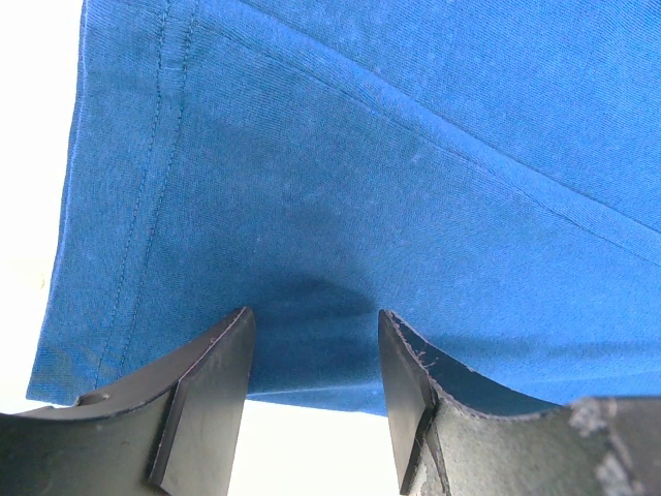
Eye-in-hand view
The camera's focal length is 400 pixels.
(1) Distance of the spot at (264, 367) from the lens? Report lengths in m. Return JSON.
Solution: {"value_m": 0.157}
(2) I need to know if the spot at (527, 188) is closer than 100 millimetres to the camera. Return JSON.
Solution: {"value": false}
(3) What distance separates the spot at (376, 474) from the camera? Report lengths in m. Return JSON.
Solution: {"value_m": 0.199}
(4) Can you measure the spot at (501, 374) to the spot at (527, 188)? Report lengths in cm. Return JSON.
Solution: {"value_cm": 9.0}
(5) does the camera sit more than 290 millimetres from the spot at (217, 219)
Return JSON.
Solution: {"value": false}
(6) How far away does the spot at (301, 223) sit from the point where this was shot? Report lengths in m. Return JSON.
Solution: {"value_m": 0.142}
